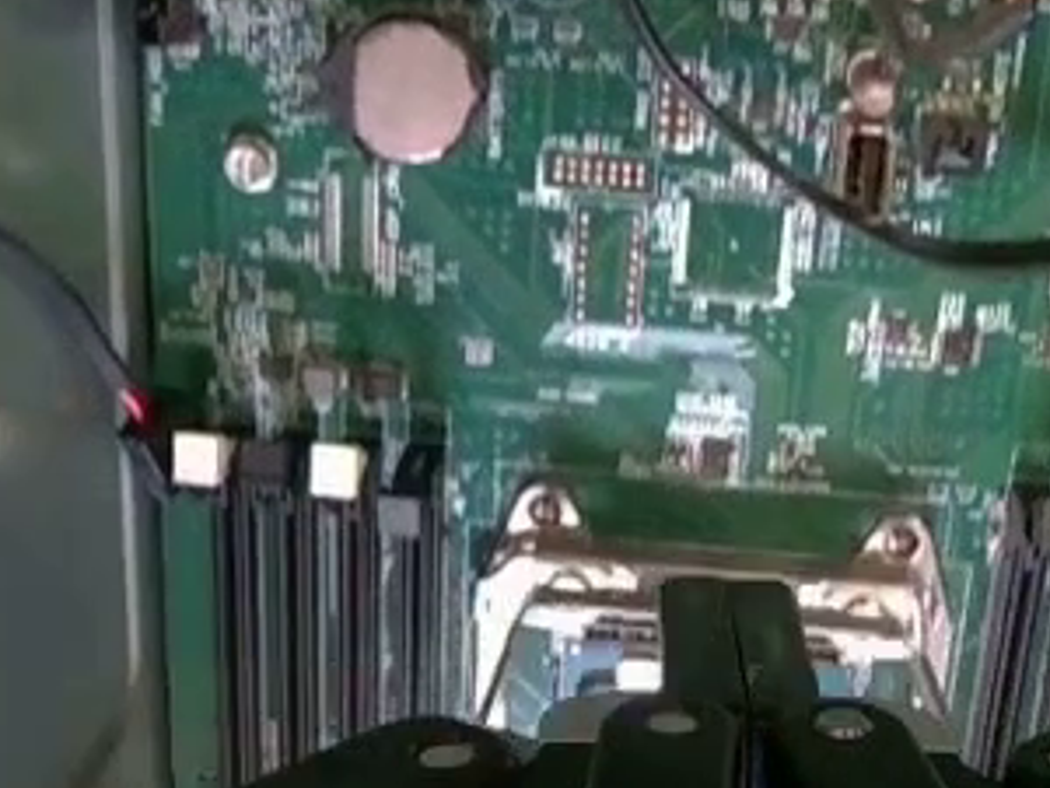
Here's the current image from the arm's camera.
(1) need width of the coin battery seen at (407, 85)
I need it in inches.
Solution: 0.9
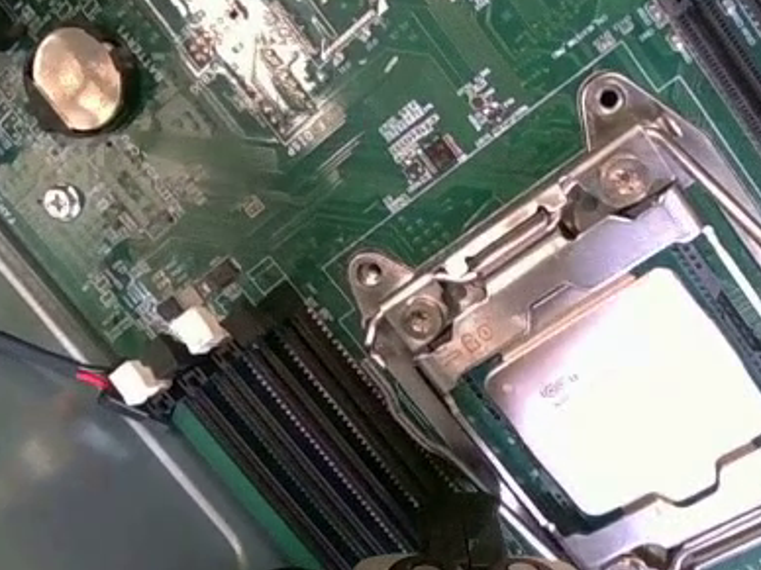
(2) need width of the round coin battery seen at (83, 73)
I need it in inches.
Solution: 0.8
